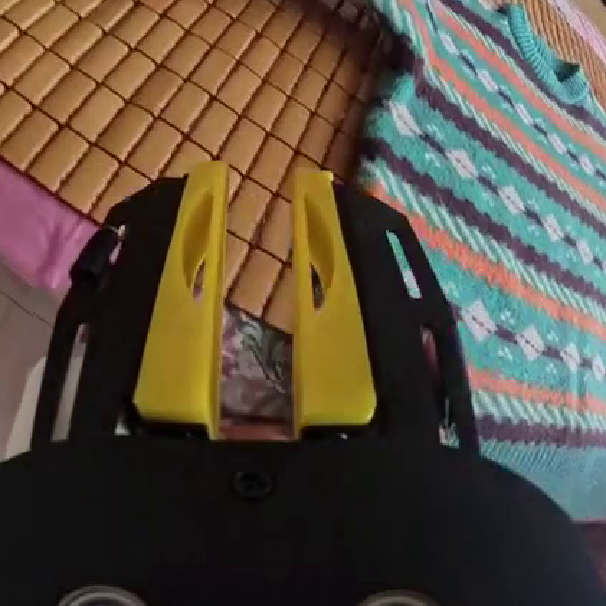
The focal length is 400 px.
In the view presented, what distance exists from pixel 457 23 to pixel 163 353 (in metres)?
0.466

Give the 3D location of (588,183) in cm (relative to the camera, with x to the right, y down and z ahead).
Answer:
(37.3, -12.4, 43.9)

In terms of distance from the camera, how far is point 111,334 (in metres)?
0.074

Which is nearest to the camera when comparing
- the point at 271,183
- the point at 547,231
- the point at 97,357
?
the point at 97,357

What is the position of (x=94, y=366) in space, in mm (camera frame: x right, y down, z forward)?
(-38, 14, 70)

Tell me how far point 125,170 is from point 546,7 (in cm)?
85.0

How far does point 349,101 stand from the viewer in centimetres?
28.9

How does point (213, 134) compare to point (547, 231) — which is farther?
point (547, 231)

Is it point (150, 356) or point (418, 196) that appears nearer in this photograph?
point (150, 356)

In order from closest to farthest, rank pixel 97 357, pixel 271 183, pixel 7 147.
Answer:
pixel 97 357 → pixel 7 147 → pixel 271 183

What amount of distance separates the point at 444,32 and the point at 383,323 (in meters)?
0.398

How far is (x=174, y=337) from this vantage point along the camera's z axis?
0.076 metres

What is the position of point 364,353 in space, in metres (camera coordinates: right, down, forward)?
(0.012, 0.010, 0.078)

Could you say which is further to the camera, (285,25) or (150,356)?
(285,25)

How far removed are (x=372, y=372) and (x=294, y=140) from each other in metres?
0.223

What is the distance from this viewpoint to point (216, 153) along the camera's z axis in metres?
0.237

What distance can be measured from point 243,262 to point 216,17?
0.188 metres

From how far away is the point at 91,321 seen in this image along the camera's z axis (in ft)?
0.249

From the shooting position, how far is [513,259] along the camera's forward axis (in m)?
0.332

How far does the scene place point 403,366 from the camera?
77 mm

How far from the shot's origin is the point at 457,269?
0.295 metres

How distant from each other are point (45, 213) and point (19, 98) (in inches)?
2.96

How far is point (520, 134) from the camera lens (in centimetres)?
37.4
